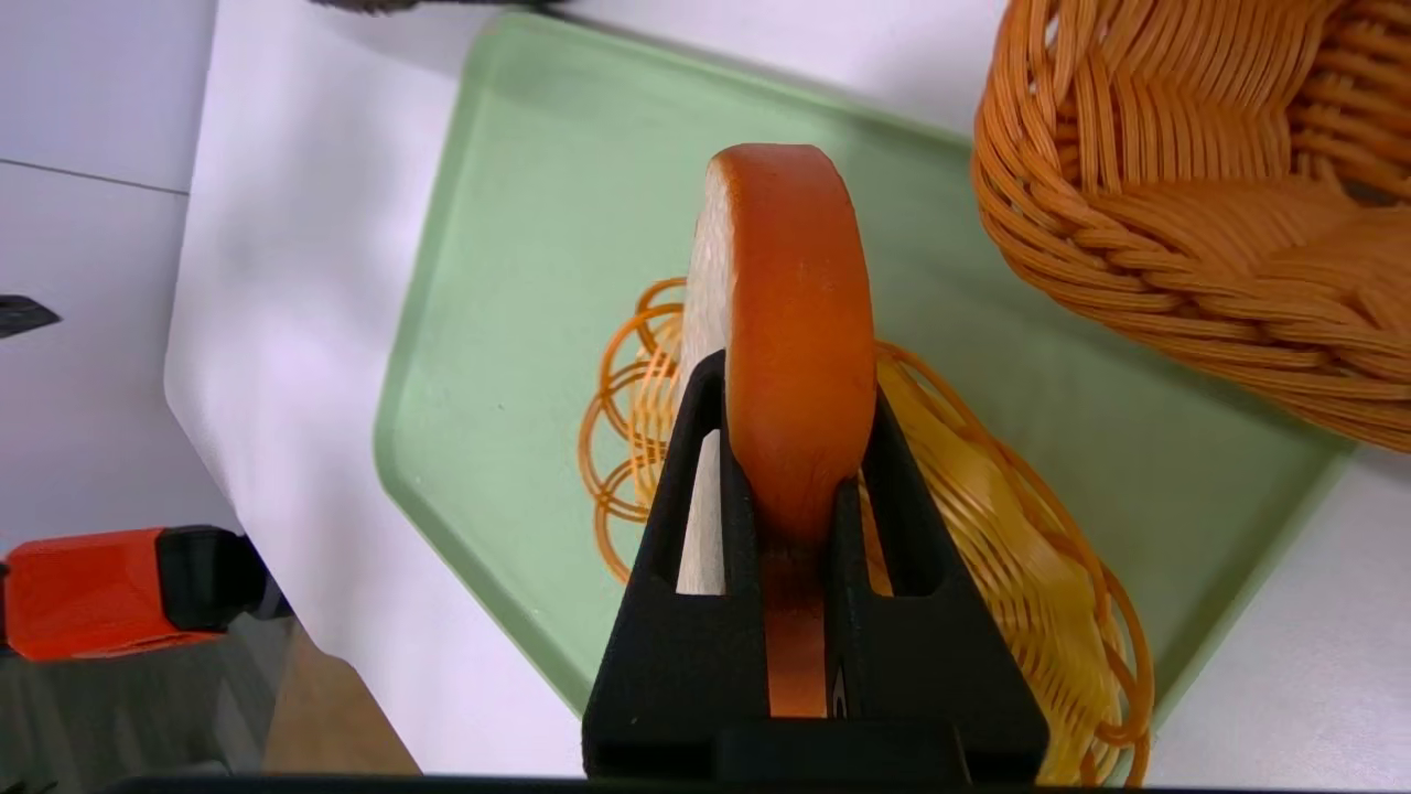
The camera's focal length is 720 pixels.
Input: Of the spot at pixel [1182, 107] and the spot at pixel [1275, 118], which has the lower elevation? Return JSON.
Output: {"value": "spot at pixel [1275, 118]"}
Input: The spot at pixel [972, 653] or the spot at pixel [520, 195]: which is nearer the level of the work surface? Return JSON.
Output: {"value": "spot at pixel [520, 195]"}
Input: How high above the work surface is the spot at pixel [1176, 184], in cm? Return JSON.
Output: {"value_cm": 6.7}
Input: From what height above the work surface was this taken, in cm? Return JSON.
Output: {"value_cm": 22.3}
